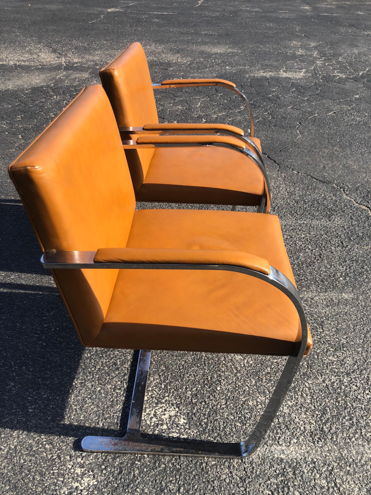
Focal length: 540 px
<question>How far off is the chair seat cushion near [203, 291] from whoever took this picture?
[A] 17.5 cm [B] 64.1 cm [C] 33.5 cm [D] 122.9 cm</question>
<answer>[D]</answer>
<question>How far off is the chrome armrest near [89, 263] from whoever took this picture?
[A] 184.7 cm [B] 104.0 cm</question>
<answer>[B]</answer>
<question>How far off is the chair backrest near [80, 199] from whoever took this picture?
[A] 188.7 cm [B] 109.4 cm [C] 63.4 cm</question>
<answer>[B]</answer>
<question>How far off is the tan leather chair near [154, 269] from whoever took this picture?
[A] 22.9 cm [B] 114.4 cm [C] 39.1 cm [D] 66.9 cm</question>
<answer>[B]</answer>
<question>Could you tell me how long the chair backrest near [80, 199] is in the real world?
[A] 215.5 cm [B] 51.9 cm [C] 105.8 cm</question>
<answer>[B]</answer>
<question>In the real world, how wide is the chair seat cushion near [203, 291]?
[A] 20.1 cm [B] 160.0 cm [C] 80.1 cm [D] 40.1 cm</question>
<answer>[D]</answer>
